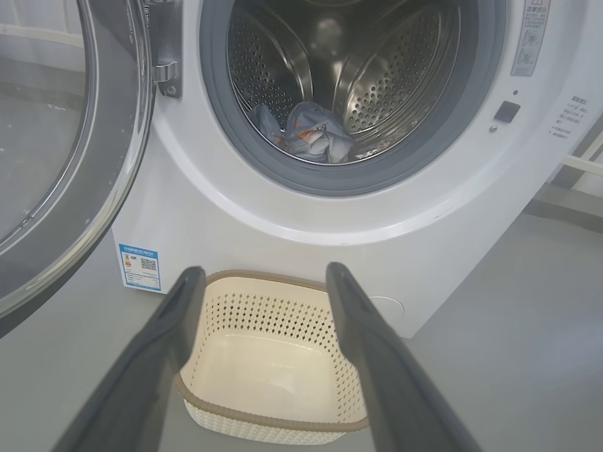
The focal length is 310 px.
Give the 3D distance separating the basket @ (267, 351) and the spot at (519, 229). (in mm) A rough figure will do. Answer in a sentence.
As the crow flies, the basket @ (267, 351) to the spot at (519, 229) is 1091 mm.
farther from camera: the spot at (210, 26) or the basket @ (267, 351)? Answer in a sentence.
Checking the spot at (210, 26) against the basket @ (267, 351), the farther from the camera turns out to be the basket @ (267, 351).
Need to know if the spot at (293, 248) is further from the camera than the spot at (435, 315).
no
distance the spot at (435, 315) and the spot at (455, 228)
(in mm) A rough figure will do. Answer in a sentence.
Measured point to point, the spot at (435, 315) and the spot at (455, 228) are 338 mm apart.
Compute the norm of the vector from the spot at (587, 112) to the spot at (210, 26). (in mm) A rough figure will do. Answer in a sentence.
The spot at (210, 26) lies at a distance from the spot at (587, 112) of about 415 mm.
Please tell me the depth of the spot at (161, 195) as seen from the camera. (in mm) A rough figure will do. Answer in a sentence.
The camera is separated from the spot at (161, 195) by 407 mm.
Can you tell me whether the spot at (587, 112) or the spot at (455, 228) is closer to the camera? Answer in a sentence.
Weighing the spot at (587, 112) against the spot at (455, 228) for camera distance, the nearer is the spot at (587, 112).
